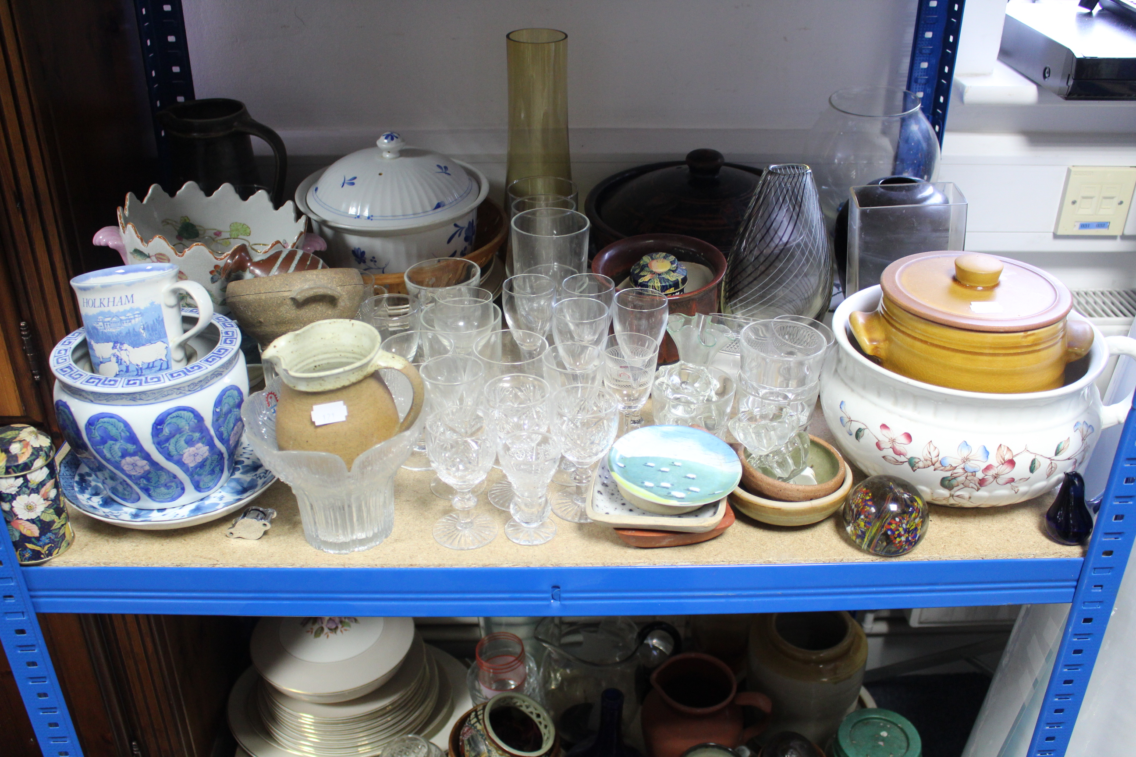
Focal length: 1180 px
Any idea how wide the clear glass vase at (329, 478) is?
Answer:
~15.8cm
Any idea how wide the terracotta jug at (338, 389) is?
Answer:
~13.2cm
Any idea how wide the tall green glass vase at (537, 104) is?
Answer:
~6.4cm
